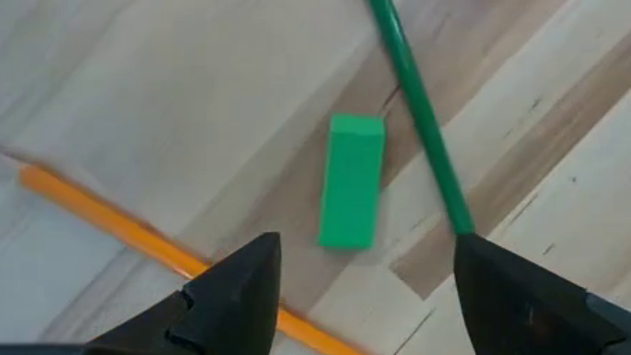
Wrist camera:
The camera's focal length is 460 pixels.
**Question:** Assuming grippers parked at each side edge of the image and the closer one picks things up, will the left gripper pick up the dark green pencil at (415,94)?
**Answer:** no

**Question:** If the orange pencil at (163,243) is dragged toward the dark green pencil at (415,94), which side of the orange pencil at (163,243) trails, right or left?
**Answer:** left

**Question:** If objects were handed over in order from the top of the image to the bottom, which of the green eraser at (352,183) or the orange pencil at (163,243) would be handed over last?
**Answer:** the orange pencil

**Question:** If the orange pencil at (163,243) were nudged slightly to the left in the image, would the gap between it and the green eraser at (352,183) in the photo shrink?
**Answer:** no

